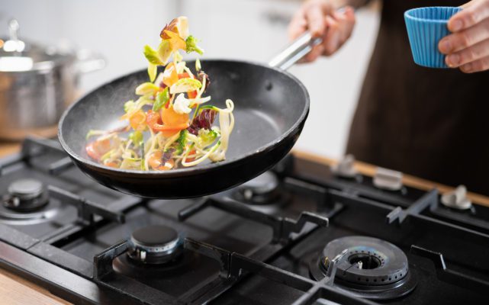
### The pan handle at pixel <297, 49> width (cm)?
I'd put it at 2.3 centimeters.

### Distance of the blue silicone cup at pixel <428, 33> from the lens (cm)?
I'd estimate 109.2 centimeters.

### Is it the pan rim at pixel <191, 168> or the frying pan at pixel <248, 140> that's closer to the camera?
The pan rim is the nearer one.

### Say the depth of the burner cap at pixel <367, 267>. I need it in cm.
I'd say 113.1 centimeters.

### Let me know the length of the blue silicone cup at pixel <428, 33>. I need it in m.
around 0.066 meters

